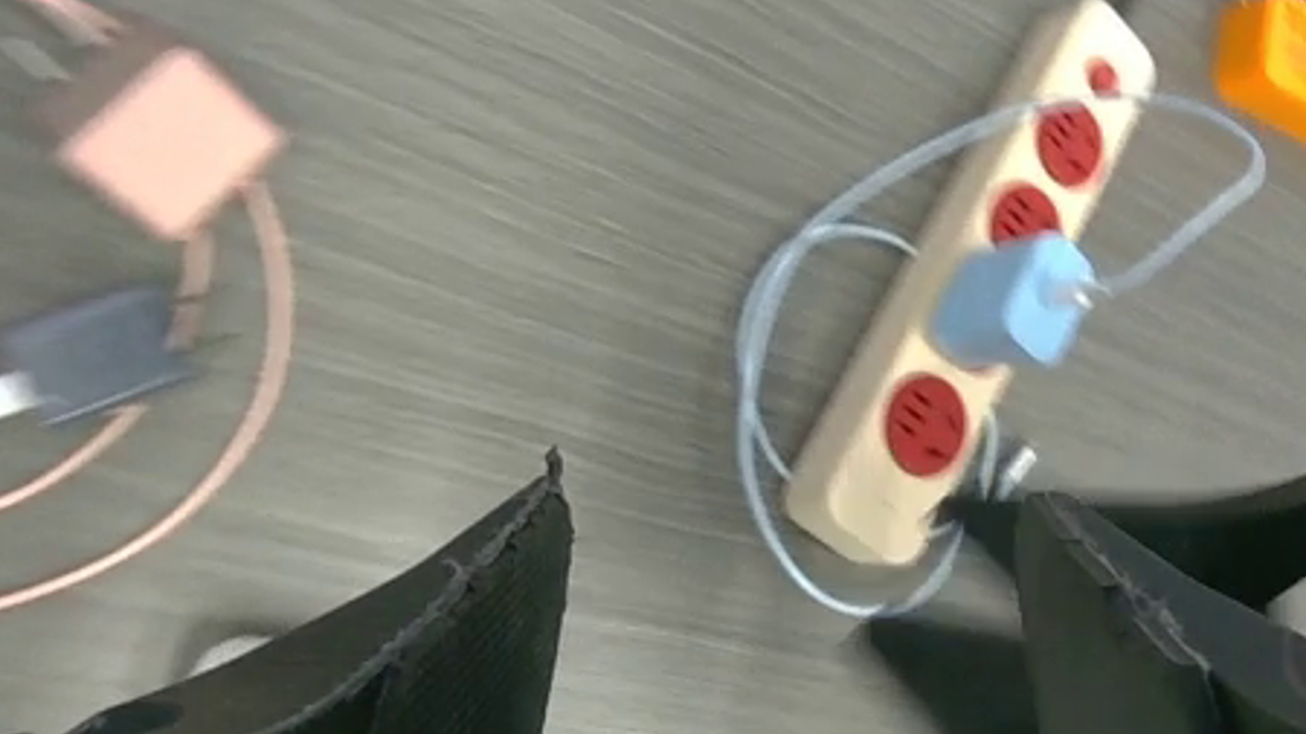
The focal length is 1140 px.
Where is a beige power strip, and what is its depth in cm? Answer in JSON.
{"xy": [848, 483], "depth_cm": 38.6}
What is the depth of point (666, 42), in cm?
39.4
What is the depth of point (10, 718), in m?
0.283
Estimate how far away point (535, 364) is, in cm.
36.2
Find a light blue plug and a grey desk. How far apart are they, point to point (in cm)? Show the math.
Light blue plug: at (1014, 303), depth: about 36.9 cm
Grey desk: at (477, 10), depth: about 35.9 cm
Offset across the image: about 19.4 cm
Depth offset = 36.9 - 35.9 = 1.0 cm
Straight-line distance = sqrt(offset across the image^2 + depth offset^2) = sqrt(19.4^2 + 1.0^2) = 19.4 cm
